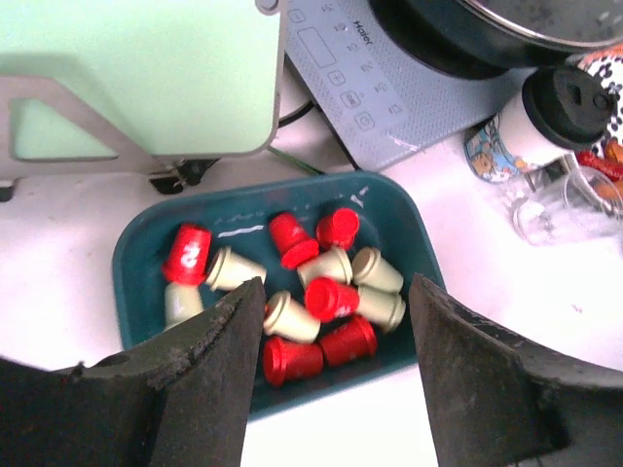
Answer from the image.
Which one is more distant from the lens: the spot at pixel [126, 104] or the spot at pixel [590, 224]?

the spot at pixel [590, 224]

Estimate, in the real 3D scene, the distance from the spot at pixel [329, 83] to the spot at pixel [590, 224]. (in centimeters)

29.5 cm

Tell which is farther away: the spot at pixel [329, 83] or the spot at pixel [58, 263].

the spot at pixel [329, 83]

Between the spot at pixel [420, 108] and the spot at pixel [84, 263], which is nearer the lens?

the spot at pixel [84, 263]

